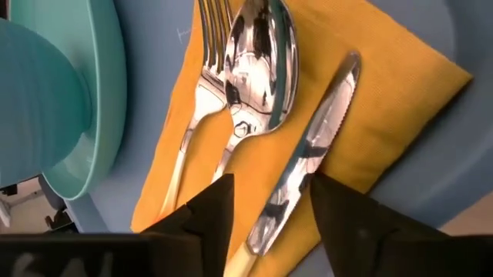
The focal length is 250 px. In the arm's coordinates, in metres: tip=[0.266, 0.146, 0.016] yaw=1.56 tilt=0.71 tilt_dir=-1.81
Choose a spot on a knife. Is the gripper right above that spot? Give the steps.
Knife: pixel (327, 118)
Going straight down, the gripper lands at: (274, 180)
Offset right in the picture ≈ 0.024 m
Offset up in the picture ≈ 0.030 m
Picture right, in the arm's axes = (cos(yaw), sin(yaw)) = (cos(1.56), sin(1.56)) = (0.011, 1.000)
Picture up, in the arm's axes = (-sin(yaw), cos(yaw)) = (-1.000, 0.011)
Move = offset right × picture right + offset up × picture up = 0.024 × (0.011, 1.000) + 0.030 × (-1.000, 0.011) = (-0.030, 0.024) m
Target = tip + move = (0.266, 0.146) + (-0.030, 0.024) = (0.236, 0.170) m
Length of the move = √((-0.030)² + 0.024²) = 0.038 m
Lined up (within 0.02 m)? 0.038 ≥ 0.02, so no
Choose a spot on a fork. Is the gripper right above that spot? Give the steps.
Fork: pixel (216, 25)
Going straight down, the gripper lands at: (274, 180)
Offset right in the picture ≈ -0.034 m
Offset up in the picture ≈ 0.069 m
Picture right, in the arm's axes = (cos(yaw), sin(yaw)) = (cos(1.56), sin(1.56)) = (0.011, 1.000)
Picture up, in the arm's axes = (-sin(yaw), cos(yaw)) = (-1.000, 0.011)
Move = offset right × picture right + offset up × picture up = -0.034 × (0.011, 1.000) + 0.069 × (-1.000, 0.011) = (-0.069, -0.033) m
Target = tip + move = (0.266, 0.146) + (-0.069, -0.033) = (0.197, 0.113) m
Length of the move = √((-0.069)² + (-0.033)²) = 0.076 m
Lined up (within 0.02 m)? 0.076 ≥ 0.02, so no
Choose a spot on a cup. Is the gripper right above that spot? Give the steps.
Cup: pixel (45, 114)
Going straight down, the gripper lands at: (274, 180)
Offset right in the picture ≈ -0.196 m
Offset up in the picture ≈ 0.018 m
Picture right, in the arm's axes = (cos(yaw), sin(yaw)) = (cos(1.56), sin(1.56)) = (0.011, 1.000)
Picture up, in the arm's axes = (-sin(yaw), cos(yaw)) = (-1.000, 0.011)
Move = offset right × picture right + offset up × picture up = -0.196 × (0.011, 1.000) + 0.018 × (-1.000, 0.011) = (-0.020, -0.196) m
Target = tip + move = (0.266, 0.146) + (-0.020, -0.196) = (0.246, -0.050) m
Length of the move = √((-0.020)² + (-0.196)²) = 0.197 m
Lined up (within 0.02 m)? 0.197 ≥ 0.02, so no
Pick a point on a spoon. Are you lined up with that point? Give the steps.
Spoon: pixel (260, 55)
Going straight down, the gripper lands at: (274, 180)
Offset right in the picture ≈ -0.003 m
Offset up in the picture ≈ 0.052 m
Picture right, in the arm's axes = (cos(yaw), sin(yaw)) = (cos(1.56), sin(1.56)) = (0.011, 1.000)
Picture up, in the arm's axes = (-sin(yaw), cos(yaw)) = (-1.000, 0.011)
Move = offset right × picture right + offset up × picture up = -0.003 × (0.011, 1.000) + 0.052 × (-1.000, 0.011) = (-0.052, -0.002) m
Target = tip + move = (0.266, 0.146) + (-0.052, -0.002) = (0.214, 0.144) m
Length of the move = √((-0.052)² + (-0.002)²) = 0.052 m
Lined up (within 0.02 m)? 0.052 ≥ 0.02, so no
